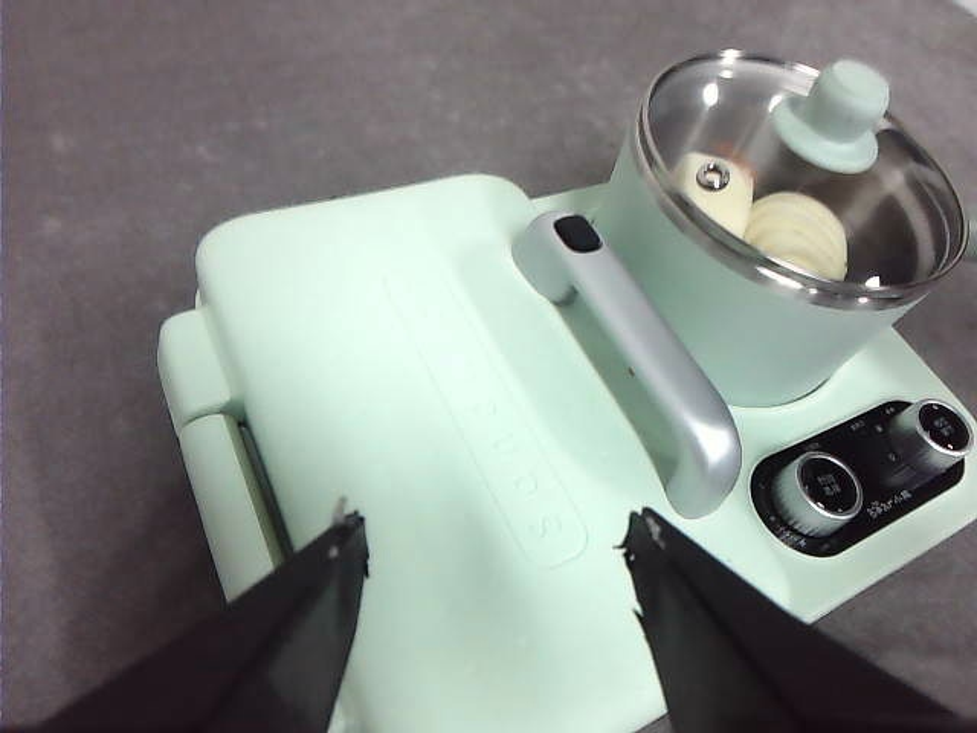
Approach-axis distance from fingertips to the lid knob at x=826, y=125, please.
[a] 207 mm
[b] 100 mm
a
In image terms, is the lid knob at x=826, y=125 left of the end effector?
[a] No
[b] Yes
a
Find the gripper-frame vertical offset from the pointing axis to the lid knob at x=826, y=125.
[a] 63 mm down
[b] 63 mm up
b
